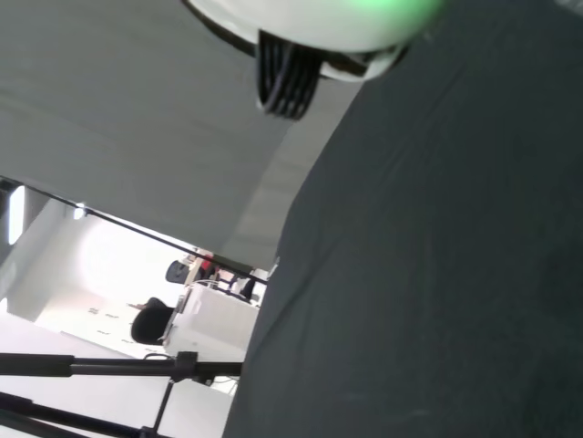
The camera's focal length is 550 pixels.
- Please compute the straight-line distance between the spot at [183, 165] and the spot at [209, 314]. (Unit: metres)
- About 0.838 metres
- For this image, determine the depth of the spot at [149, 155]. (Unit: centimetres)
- About 206.3 centimetres
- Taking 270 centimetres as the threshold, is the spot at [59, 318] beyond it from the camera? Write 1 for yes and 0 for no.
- 1
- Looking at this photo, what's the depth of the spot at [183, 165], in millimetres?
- About 2075 millimetres
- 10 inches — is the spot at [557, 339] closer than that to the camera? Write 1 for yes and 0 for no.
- 1
